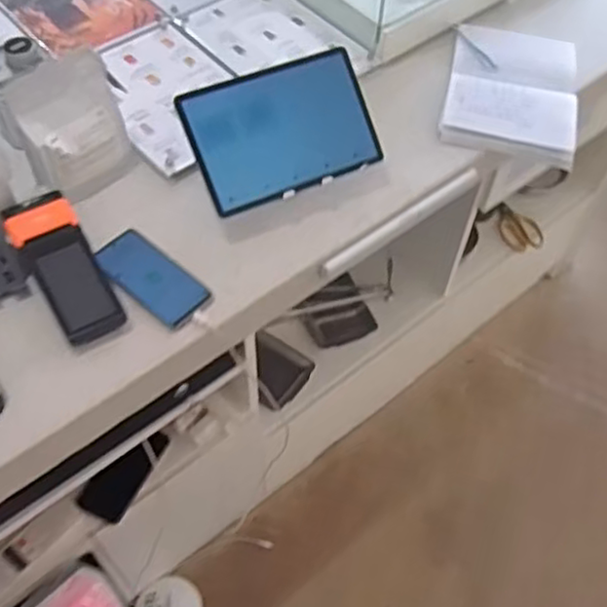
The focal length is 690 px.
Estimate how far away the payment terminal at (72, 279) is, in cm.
86.1
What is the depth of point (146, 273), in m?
0.877
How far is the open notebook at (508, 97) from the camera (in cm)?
111.6
